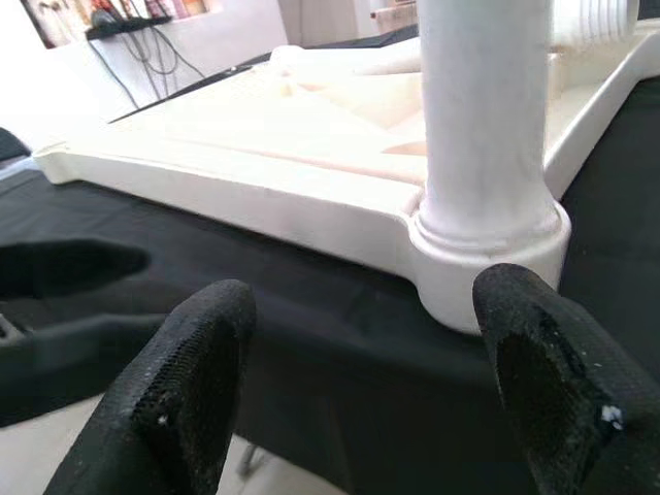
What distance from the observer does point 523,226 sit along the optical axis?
0.132m

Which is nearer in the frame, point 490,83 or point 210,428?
point 210,428

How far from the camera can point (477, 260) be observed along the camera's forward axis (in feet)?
0.441

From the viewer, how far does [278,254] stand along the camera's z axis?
224 mm

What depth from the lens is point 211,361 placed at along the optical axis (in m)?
0.074

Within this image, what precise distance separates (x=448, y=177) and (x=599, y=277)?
0.285 feet

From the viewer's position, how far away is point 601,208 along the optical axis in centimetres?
20.4

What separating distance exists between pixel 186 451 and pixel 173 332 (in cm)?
1.9

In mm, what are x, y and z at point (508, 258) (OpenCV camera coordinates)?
(56, 4, 131)

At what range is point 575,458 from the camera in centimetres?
6.6

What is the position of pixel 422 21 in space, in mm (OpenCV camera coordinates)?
(26, -63, 116)

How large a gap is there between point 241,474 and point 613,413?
0.951 metres

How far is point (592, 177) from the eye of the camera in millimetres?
226

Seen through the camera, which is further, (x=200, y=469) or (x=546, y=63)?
(x=546, y=63)

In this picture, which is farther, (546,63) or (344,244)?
(344,244)

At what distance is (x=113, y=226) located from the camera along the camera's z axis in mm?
296

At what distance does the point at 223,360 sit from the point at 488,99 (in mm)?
96

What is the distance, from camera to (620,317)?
0.499 feet

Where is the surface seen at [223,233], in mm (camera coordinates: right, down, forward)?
(-65, -7, 254)

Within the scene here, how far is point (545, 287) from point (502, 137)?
0.178 feet

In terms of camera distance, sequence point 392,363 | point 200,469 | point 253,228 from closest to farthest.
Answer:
point 200,469, point 392,363, point 253,228

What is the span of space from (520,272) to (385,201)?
0.303 ft

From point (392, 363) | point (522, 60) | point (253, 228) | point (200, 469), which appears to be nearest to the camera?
point (200, 469)
